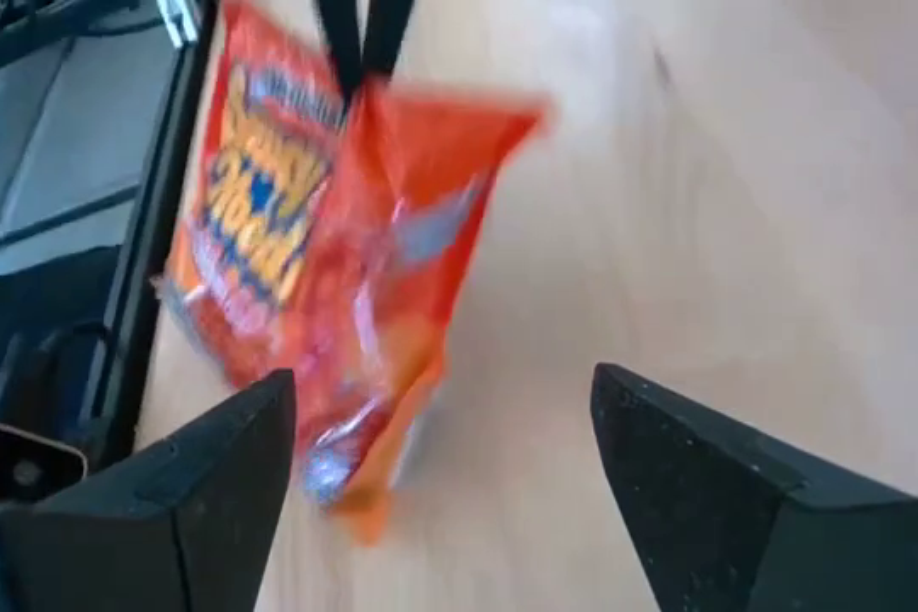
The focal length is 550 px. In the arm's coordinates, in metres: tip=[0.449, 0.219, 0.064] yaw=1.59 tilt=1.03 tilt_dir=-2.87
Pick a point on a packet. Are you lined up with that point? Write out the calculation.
Packet: at (325, 238)
Going straight down, the gripper lands at: (507, 485)
Error right in the picture ≈ -0.025 m
Error up in the picture ≈ 0.044 m
Picture right, in the arm's axes = (cos(yaw), sin(yaw)) = (cos(1.59), sin(1.59)) = (-0.019, 1.000)
Picture up, in the arm's axes = (-sin(yaw), cos(yaw)) = (-1.000, -0.019)
Move = error right × picture right + error up × picture up = -0.025 × (-0.019, 1.000) + 0.044 × (-1.000, -0.019) = (-0.044, -0.026) m
New position = tip + move = (0.449, 0.219) + (-0.044, -0.026) = (0.405, 0.193) m
Length of the move = √((-0.044)² + (-0.026)²) = 0.051 m
Lined up (within 0.02 m)? 0.051 ≥ 0.02, so no
